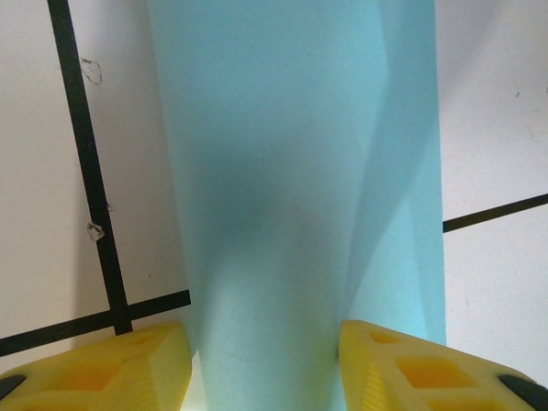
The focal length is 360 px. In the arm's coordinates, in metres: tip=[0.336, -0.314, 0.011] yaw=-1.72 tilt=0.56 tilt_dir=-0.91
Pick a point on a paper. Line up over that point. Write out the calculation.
Paper: at (300, 94)
Spot straight below the gripper: (255, 334)
Error right in the picture ≈ 0.013 m
Error up in the picture ≈ 0.063 m
Picture right, in the arm's axes = (cos(yaw), sin(yaw)) = (cos(-1.72), sin(-1.72)) = (-0.149, -0.989)
Picture up, in the arm's axes = (-sin(yaw), cos(yaw)) = (0.989, -0.149)
Move = error right * picture right + error up * picture up = 0.013 * (-0.149, -0.989) + 0.063 * (0.989, -0.149) = (0.060, -0.022) m
Target = tip + move = (0.336, -0.314) + (0.060, -0.022) = (0.396, -0.336) m
Length of the move = sqrt(0.060^2 + (-0.022)^2) = 0.064 m
Lined up before the move (within 0.02 m)? 0.064 >= 0.02, so no
